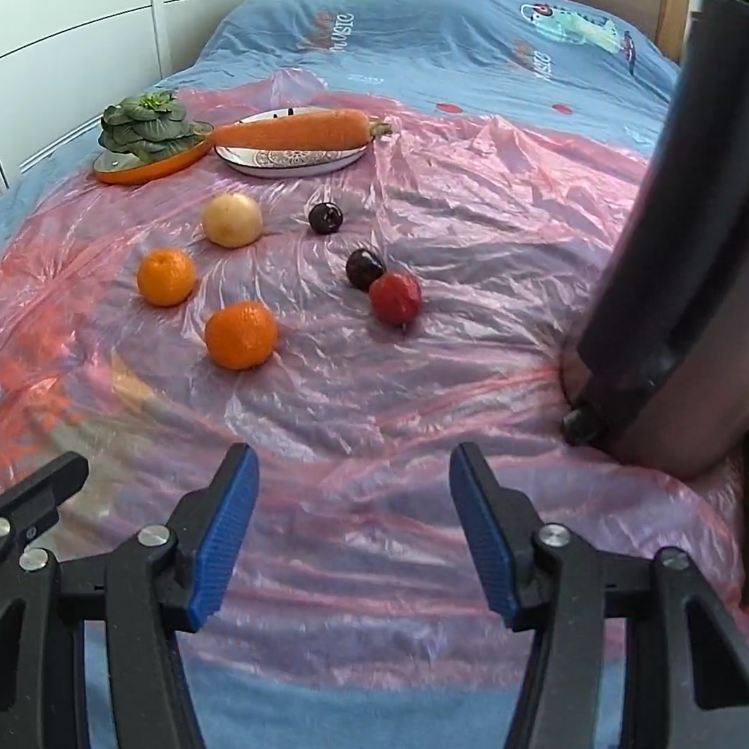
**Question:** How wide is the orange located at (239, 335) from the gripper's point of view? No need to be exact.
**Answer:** 46 millimetres

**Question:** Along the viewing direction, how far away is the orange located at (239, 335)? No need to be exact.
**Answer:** 251 millimetres

